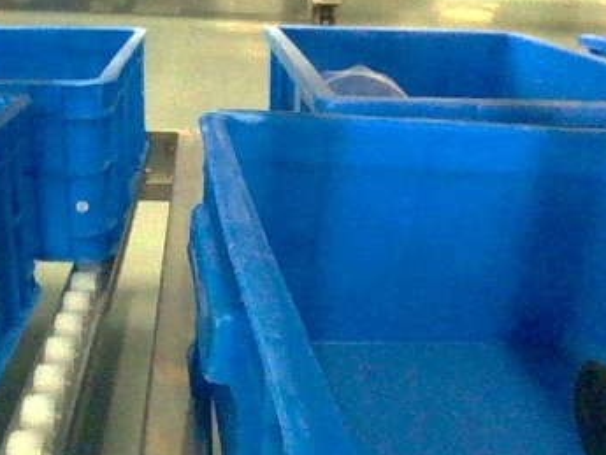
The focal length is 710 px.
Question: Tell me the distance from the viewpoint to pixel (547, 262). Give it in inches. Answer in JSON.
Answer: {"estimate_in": 20.1}

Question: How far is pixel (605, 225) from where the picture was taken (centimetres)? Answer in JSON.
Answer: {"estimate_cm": 50.6}

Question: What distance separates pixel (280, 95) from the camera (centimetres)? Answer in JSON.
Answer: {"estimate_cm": 79.9}

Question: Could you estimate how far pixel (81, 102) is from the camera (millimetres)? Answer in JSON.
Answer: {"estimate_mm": 565}

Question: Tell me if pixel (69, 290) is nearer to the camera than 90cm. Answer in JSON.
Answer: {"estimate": true}

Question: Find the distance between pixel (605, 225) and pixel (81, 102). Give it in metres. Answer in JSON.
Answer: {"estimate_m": 0.402}

